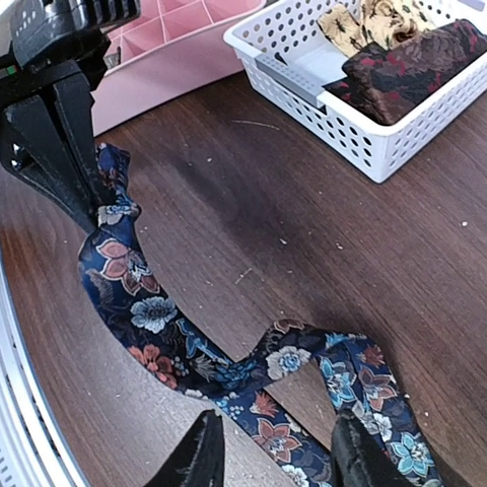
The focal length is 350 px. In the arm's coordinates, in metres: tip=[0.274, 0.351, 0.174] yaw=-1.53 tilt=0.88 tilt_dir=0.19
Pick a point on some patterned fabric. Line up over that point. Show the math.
Patterned fabric: at (131, 303)
Going straight down, the gripper lands at: (315, 407)
Offset right in the picture ≈ -0.071 m
Offset up in the picture ≈ 0.048 m
Picture right, in the arm's axes = (cos(yaw), sin(yaw)) = (cos(-1.53), sin(-1.53)) = (0.041, -0.999)
Picture up, in the arm's axes = (-sin(yaw), cos(yaw)) = (0.999, 0.041)
Move = offset right × picture right + offset up × picture up = -0.071 × (0.041, -0.999) + 0.048 × (0.999, 0.041) = (0.045, 0.073) m
Target = tip + move = (0.274, 0.351) + (0.045, 0.073) = (0.319, 0.424) m
Distance to move = √(0.045² + 0.073²) = 0.086 m
Lined up before the move (within 0.02 m)? 0.086 ≥ 0.02, so no
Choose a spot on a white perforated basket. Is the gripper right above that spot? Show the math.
White perforated basket: at (282, 30)
Going straight down, the gripper lands at: (315, 407)
Offset right in the picture ≈ -0.003 m
Offset up in the picture ≈ 0.367 m
Picture right, in the arm's axes = (cos(yaw), sin(yaw)) = (cos(-1.53), sin(-1.53)) = (0.041, -0.999)
Picture up, in the arm's axes = (-sin(yaw), cos(yaw)) = (0.999, 0.041)
Move = offset right × picture right + offset up × picture up = -0.003 × (0.041, -0.999) + 0.367 × (0.999, 0.041) = (0.367, 0.018) m
Target = tip + move = (0.274, 0.351) + (0.367, 0.018) = (0.641, 0.369) m
Distance to move = √(0.367² + 0.018²) = 0.367 m
Lined up (within 0.02 m)? 0.367 ≥ 0.02, so no
